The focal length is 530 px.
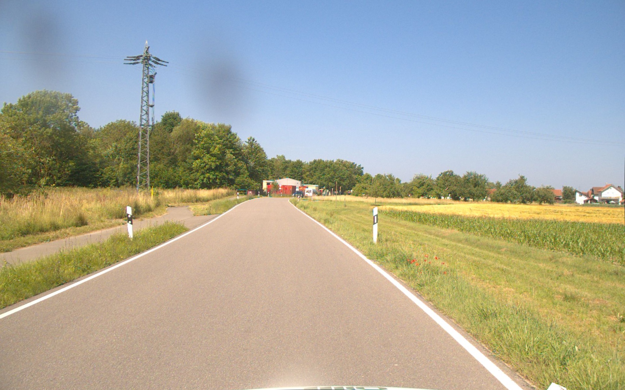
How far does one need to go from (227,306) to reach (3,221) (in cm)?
1399

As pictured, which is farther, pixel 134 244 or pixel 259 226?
pixel 259 226

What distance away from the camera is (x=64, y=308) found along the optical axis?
7023mm

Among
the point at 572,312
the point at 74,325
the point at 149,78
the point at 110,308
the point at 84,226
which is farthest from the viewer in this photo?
the point at 149,78

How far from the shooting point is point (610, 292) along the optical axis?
40.7 feet

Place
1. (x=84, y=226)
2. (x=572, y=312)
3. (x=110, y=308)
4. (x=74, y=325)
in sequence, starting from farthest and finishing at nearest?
(x=84, y=226), (x=572, y=312), (x=110, y=308), (x=74, y=325)

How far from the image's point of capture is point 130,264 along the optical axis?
436 inches

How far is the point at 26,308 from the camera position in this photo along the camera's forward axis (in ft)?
23.0

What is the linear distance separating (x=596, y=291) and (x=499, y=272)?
2.77 meters

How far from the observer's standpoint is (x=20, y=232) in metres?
17.1

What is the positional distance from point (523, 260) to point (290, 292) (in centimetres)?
1307

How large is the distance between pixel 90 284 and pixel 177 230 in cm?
1020

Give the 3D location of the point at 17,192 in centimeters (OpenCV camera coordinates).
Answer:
(-1343, 2, 2354)

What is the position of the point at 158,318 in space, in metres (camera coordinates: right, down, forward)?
(-1.95, 1.48, 6.45)

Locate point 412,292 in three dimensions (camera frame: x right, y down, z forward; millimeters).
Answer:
(1467, 1491, 8145)

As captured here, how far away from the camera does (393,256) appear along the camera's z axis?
11586mm

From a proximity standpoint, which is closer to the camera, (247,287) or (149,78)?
(247,287)

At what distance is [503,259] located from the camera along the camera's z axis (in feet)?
61.2

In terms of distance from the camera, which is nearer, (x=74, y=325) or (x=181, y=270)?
(x=74, y=325)

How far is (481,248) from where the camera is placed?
23499 mm

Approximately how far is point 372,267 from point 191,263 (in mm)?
3946

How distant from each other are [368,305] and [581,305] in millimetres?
5805

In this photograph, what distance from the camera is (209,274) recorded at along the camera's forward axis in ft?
32.5
